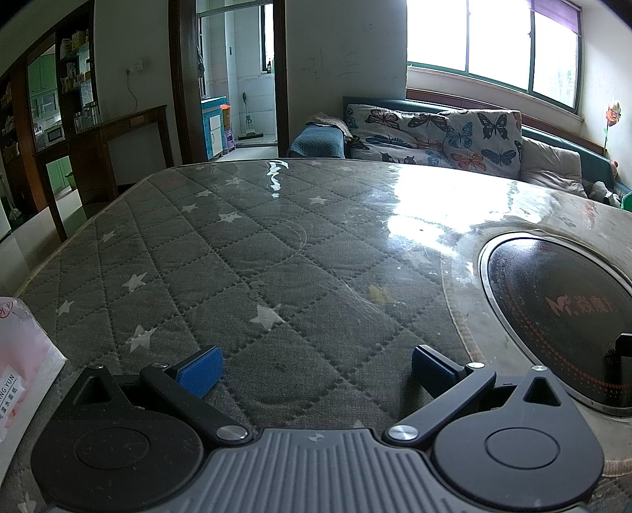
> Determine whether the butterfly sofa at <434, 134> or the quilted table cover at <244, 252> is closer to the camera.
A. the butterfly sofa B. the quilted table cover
B
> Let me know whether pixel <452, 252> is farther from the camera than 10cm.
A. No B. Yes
B
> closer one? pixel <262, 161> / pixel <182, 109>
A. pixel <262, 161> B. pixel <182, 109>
A
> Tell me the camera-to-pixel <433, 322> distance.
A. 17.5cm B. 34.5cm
A
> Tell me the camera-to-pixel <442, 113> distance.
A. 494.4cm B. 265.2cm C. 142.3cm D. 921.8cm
C
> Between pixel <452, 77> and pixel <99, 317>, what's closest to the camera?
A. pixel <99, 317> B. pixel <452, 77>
A
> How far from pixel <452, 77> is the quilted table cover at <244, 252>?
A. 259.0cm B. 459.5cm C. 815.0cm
A
